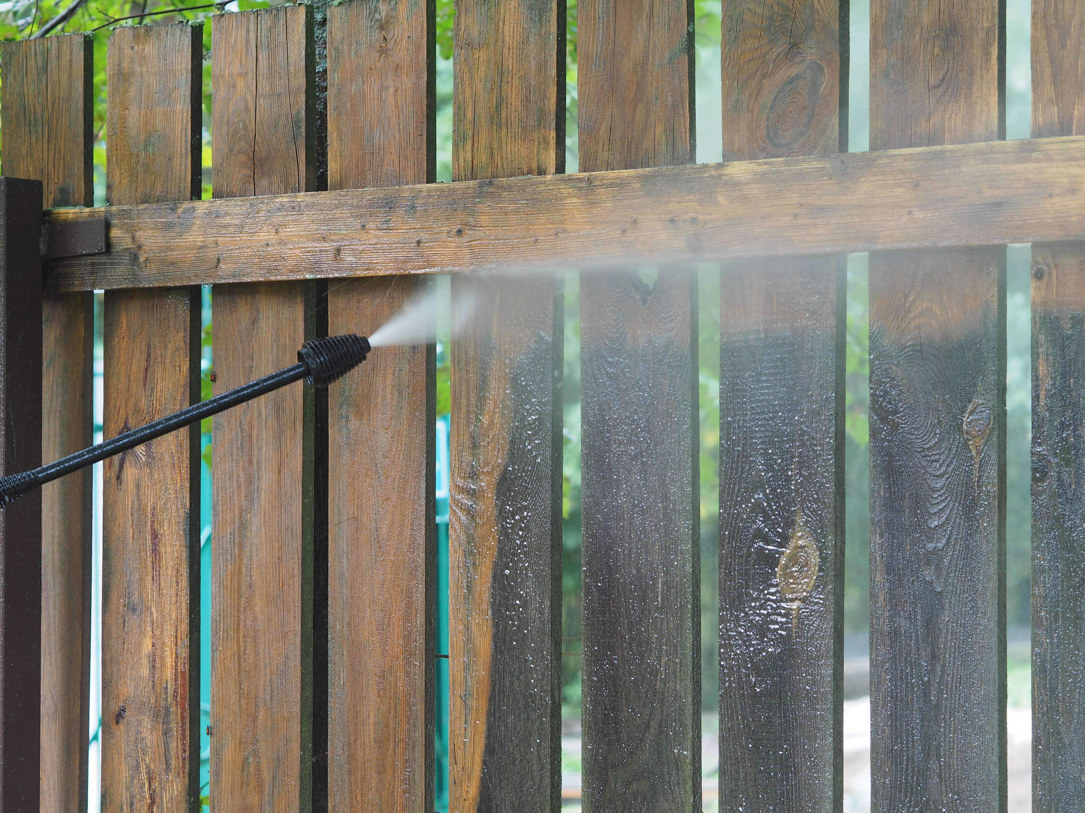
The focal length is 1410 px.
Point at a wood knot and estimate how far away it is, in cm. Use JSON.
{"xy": [798, 568], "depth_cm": 118.1}
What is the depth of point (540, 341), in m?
1.249
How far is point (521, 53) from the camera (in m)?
1.256
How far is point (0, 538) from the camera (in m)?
1.328
